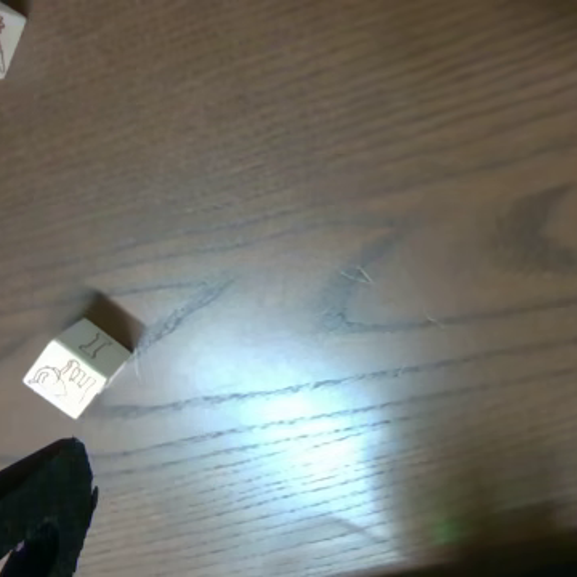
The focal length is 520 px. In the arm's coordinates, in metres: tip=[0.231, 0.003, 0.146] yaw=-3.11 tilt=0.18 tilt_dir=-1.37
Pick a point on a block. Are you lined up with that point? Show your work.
Block: pixel (82, 358)
Where the gripper would land: (349, 278)
Error right in the picture ~ -0.122 m
Error up in the picture ~ -0.033 m
Picture right, in the arm's axes = (cos(yaw), sin(yaw)) = (cos(-3.11), sin(-3.11)) = (-1.000, -0.032)
Picture up, in the arm's axes = (-sin(yaw), cos(yaw)) = (0.032, -1.000)
Move = error right * picture right + error up * picture up = -0.122 * (-1.000, -0.032) + (-0.033) * (0.032, -1.000) = (0.121, 0.037) m
Goal = tip + move = (0.231, 0.003) + (0.121, 0.037) = (0.352, 0.040) m
Distance to move = sqrt(0.121**2 + 0.037**2) = 0.127 m
Lined up (within 0.02 m)? 0.127 >= 0.02, so no
